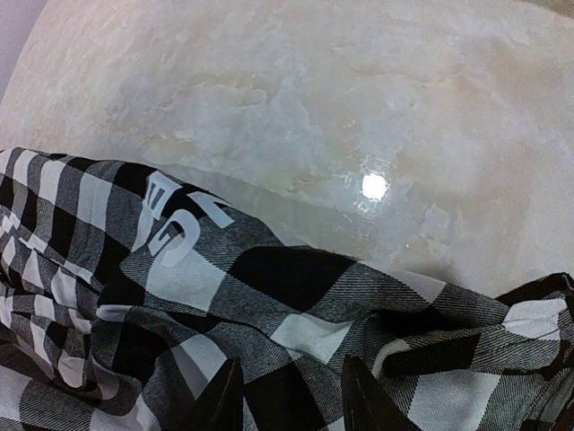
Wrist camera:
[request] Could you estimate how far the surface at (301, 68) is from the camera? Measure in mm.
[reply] 169
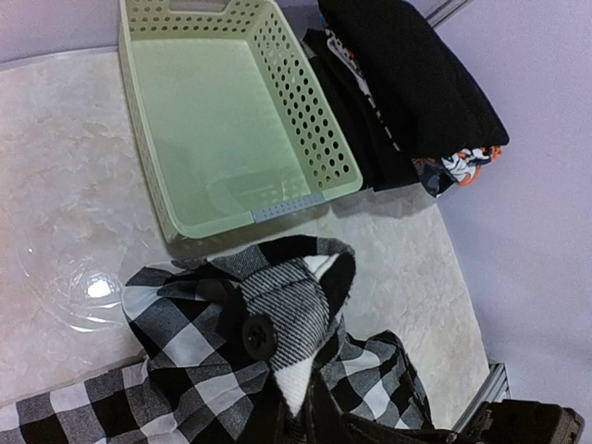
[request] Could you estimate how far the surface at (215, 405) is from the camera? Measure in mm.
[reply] 244
